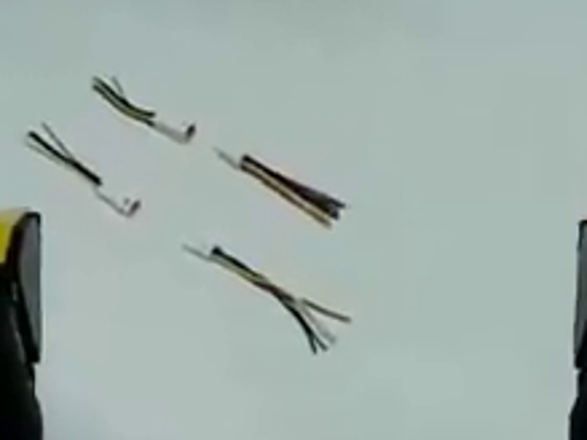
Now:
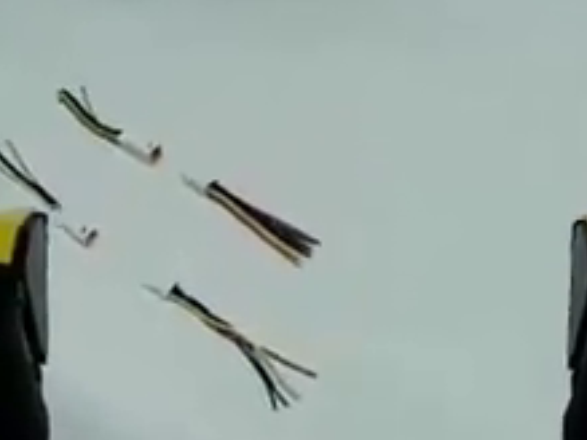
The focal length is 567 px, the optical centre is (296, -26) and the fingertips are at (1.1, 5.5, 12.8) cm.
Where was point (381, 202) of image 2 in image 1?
[399, 170]
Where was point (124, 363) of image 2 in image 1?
[170, 319]
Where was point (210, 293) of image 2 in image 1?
[248, 252]
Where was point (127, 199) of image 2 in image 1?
[165, 173]
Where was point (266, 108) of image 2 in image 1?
[289, 91]
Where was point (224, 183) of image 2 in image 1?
[256, 156]
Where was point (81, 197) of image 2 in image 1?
[122, 172]
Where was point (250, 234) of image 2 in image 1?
[282, 200]
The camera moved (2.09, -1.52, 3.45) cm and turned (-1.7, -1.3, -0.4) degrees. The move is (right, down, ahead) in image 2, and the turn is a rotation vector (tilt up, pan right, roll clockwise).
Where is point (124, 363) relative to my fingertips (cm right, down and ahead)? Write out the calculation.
Match in image 1: (170, 319)
Lens distortion: too large to triangulate
Depth ≈ 20.2 cm
Right of the camera ≈ -7.7 cm
Down from the camera ≈ 17.4 cm
From the fingertips = (right, down, depth) − fingertips = (-7.7, 17.4, 20.2) − (1.1, 5.5, 12.8) = (-8.8, 11.9, 7.4) cm
Would the fingertips close on that exact spot? no
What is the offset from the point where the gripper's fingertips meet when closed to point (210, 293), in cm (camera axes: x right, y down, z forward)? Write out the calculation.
Match in image 1: (248, 252)
Lens distortion: too large to triangulate
Depth ≈ 23.7 cm
Right of the camera ≈ -4.1 cm
Down from the camera ≈ 15.2 cm
From the fingertips = (right, down, depth) − fingertips = (-4.1, 15.2, 23.7) − (1.1, 5.5, 12.8) = (-5.2, 9.7, 10.9) cm
Would the fingertips close on that exact spot? no
